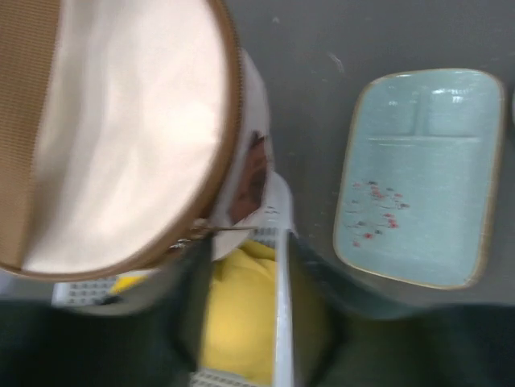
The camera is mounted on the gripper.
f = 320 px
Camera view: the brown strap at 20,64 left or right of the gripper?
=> left
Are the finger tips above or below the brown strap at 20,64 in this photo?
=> below
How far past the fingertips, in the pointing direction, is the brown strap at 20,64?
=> approximately 1.8 inches
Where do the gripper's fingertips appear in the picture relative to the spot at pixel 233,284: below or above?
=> above
